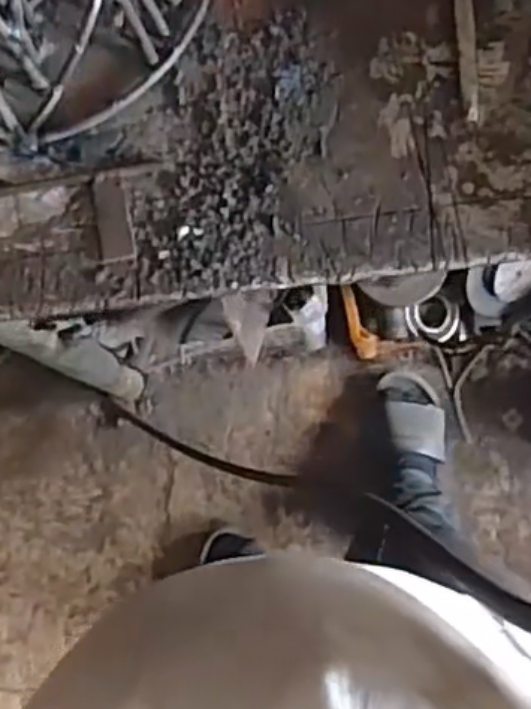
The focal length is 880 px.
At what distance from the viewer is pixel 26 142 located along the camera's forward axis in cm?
44.6

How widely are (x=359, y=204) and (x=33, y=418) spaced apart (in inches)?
39.09

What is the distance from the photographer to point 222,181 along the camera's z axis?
17.65 inches

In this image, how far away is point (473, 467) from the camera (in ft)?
4.207

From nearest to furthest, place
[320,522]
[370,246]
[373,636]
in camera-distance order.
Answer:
[373,636] < [370,246] < [320,522]

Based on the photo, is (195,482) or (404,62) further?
(195,482)

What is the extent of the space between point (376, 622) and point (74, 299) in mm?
213

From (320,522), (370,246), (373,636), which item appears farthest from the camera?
(320,522)

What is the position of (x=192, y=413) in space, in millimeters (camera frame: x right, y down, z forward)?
(-107, 86, 1318)

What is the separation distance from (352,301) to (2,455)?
579mm

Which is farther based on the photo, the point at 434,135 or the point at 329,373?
the point at 329,373

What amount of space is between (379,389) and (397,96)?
2.737ft

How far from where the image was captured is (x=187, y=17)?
1.522ft

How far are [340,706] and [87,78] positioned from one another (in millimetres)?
326

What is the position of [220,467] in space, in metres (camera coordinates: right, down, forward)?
(-0.064, 0.165, 1.308)

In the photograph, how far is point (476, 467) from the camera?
128.6cm

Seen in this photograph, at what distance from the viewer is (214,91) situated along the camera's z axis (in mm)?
457

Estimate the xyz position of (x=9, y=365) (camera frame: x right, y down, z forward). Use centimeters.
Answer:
(-38.0, 1.5, 133.9)

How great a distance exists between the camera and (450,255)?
43.9cm

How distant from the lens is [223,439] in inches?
51.72

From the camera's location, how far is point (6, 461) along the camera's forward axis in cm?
133.9

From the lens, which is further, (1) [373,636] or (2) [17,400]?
(2) [17,400]

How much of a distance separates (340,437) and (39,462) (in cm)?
44.8
